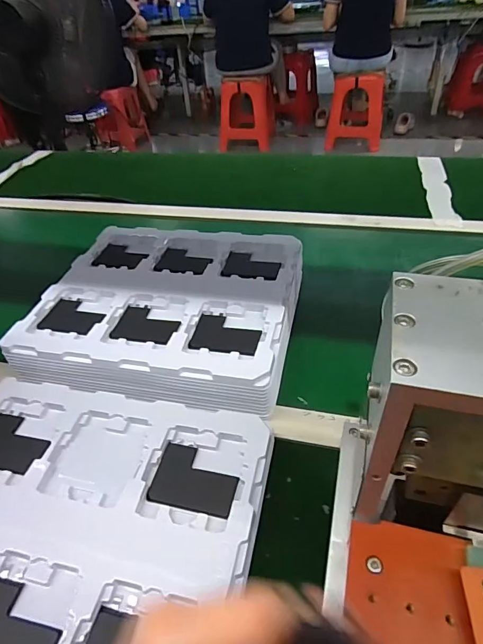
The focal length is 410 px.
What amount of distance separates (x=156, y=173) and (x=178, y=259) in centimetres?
63.2

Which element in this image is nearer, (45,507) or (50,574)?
(50,574)

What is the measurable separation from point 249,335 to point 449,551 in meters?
0.28

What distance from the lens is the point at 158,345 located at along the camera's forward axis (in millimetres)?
460

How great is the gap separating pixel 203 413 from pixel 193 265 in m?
0.23

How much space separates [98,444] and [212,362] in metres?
0.14

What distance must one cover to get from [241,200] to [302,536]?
2.863 feet

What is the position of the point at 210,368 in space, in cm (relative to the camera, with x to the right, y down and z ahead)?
(-3.2, 4.8, 42.3)

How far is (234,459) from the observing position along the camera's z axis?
382 millimetres

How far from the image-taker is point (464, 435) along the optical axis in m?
0.19

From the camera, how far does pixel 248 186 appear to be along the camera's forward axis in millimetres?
1032

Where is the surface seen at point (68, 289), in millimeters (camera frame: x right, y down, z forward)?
(-230, -43, 544)

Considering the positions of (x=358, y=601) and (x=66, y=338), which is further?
(x=66, y=338)

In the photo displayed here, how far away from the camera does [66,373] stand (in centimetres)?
45.2

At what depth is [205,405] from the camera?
0.42m

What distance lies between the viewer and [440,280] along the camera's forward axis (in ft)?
0.70

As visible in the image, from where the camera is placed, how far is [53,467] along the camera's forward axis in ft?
1.28

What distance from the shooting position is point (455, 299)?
0.672 feet

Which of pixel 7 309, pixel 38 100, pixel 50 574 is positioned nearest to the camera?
pixel 50 574

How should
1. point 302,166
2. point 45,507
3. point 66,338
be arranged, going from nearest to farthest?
point 45,507, point 66,338, point 302,166

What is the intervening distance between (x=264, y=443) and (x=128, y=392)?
0.518ft

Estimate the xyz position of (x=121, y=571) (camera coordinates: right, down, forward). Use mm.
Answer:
(-94, 195, 319)

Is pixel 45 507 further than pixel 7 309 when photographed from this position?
No
